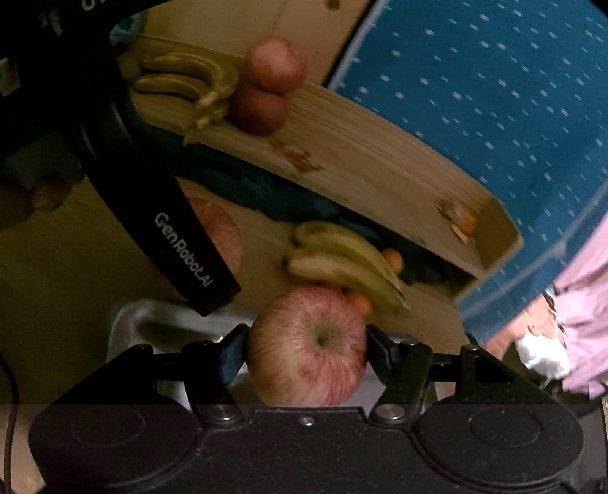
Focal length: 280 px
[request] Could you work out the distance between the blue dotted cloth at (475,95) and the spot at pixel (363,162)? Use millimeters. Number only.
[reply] 185
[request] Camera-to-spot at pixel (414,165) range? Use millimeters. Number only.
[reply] 356
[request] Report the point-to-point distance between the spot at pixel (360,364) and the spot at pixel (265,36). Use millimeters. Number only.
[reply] 379
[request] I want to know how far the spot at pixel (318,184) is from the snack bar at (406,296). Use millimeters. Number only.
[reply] not in the image
